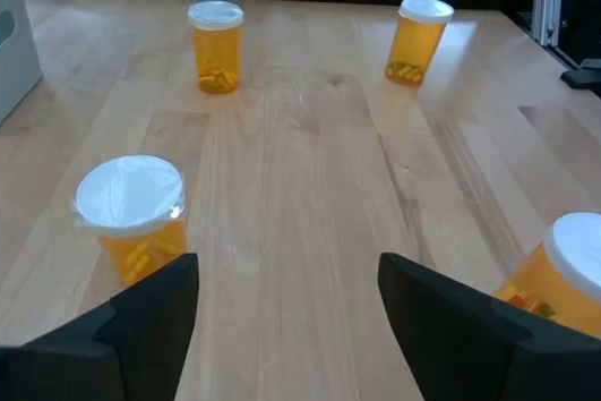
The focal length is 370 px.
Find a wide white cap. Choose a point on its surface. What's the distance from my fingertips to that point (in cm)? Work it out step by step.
Where the fingertips would meet: at (292, 272), depth ≈ 11.0 cm
Wide white cap: at (130, 193), depth ≈ 15.6 cm
Forward = object depth − fingertip depth = 15.6 − 11.0 = 4.6 cm
Right of the fingertips ≈ -6.4 cm
Down from the fingertips ≈ -2.5 cm
Total distance = √(forward² + right² + down²) = √(4.6² + (-6.4)² + (-2.5)²) = 8.3 cm
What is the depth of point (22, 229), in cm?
22.3
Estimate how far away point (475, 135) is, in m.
0.304
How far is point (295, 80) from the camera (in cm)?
35.4
